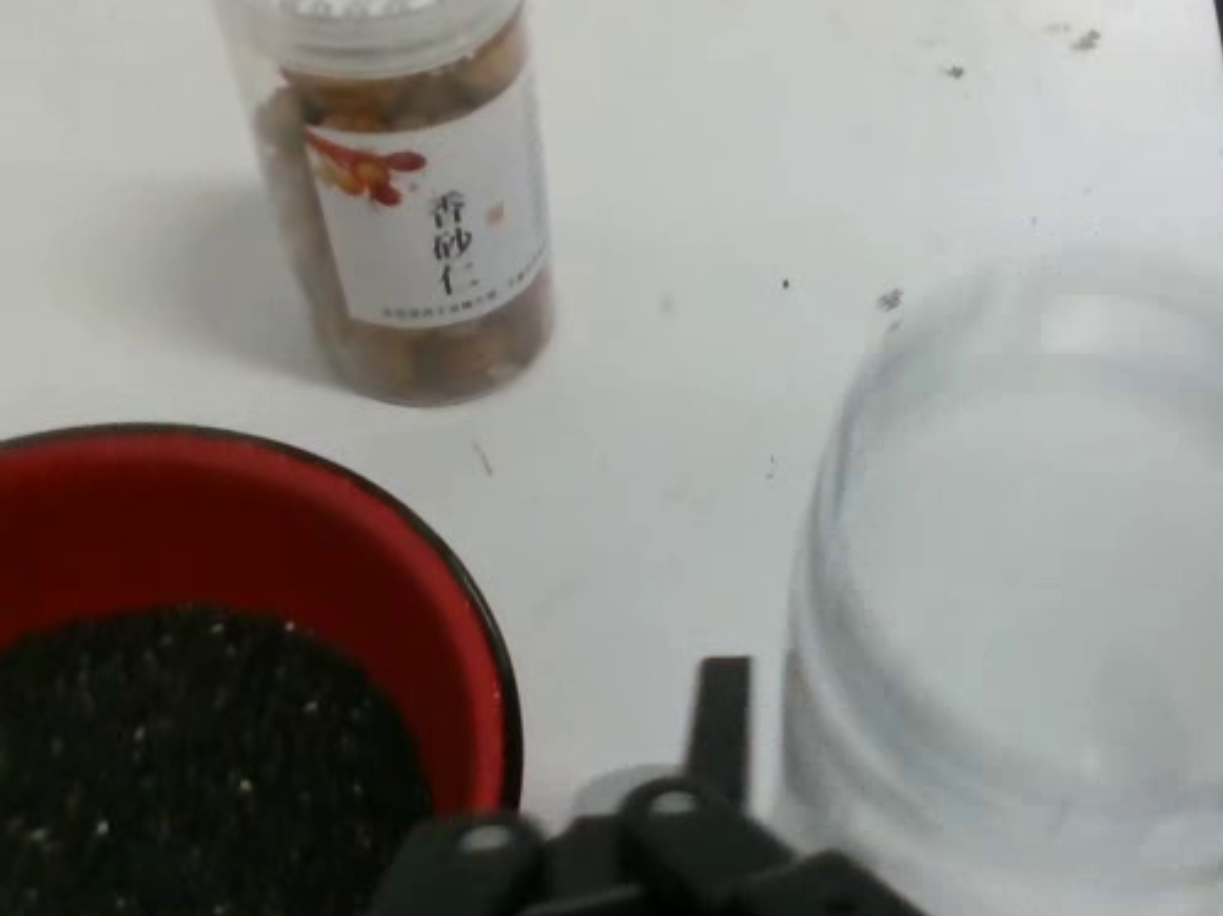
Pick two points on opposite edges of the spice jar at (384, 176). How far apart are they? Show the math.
Real span ≈ 6.0 cm
Opposite edges: (269, 188), (540, 160)
Apparent span = √((540 - 269)² + (188 - 160)²) = 272 px
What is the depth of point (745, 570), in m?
0.36
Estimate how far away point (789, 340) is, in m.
0.40
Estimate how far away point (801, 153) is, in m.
0.44
